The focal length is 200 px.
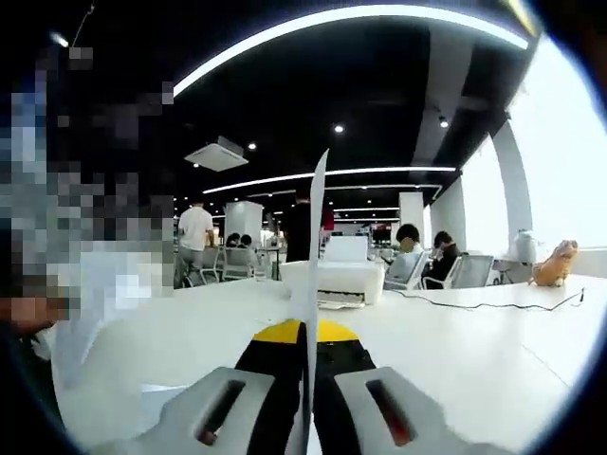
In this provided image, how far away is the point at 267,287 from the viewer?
3.287 ft

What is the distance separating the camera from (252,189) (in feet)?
17.926

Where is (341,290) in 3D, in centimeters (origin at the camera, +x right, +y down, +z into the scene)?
(15.3, 24.1, 77.1)

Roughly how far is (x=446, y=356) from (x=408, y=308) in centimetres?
36.4

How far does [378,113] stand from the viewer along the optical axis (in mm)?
2445

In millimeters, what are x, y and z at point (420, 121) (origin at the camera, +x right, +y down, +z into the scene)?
(1795, -1679, 2358)

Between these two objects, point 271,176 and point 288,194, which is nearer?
point 271,176

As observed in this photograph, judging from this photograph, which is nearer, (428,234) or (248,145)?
(248,145)

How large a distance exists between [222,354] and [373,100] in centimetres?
298.2

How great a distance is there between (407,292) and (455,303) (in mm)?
285

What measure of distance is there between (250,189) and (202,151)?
2.586 metres

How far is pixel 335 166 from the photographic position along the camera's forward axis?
4.332m

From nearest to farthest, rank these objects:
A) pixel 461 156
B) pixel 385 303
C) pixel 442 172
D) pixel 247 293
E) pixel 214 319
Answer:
pixel 214 319, pixel 385 303, pixel 247 293, pixel 461 156, pixel 442 172

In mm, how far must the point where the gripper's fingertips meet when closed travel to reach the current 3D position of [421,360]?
329

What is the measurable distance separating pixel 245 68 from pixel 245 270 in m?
2.893

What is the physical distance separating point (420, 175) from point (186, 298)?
17.416 ft

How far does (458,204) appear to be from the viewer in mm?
3560

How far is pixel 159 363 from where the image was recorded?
22.6 centimetres

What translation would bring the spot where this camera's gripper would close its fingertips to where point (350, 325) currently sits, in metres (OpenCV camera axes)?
(0.120, 0.213, 0.381)

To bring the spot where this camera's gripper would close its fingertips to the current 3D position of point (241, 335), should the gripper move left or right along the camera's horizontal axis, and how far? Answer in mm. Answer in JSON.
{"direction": "left", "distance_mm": 164}

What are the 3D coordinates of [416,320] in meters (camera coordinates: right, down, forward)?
(0.339, 0.271, 0.487)

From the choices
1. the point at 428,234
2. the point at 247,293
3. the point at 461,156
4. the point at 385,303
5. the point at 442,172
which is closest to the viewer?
the point at 385,303

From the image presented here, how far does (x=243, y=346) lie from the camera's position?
369 mm

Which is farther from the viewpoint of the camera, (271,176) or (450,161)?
(271,176)

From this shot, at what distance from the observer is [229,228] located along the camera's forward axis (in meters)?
5.302

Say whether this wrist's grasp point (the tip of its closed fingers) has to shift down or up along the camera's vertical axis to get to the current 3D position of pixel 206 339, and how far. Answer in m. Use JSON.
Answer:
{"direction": "down", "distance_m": 0.194}

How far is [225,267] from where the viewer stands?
3.095m
